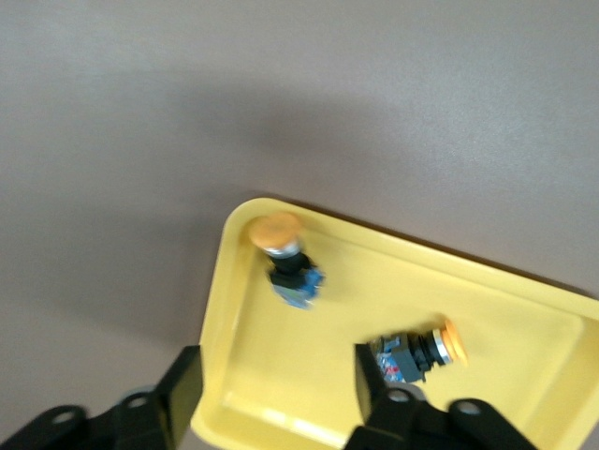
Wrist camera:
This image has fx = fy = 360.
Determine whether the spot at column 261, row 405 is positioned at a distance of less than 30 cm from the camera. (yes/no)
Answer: no
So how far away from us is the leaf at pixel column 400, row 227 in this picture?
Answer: no leaf in view
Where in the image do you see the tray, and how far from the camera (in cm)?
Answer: column 524, row 320, 30.1 cm
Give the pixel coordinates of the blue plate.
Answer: no blue plate in view
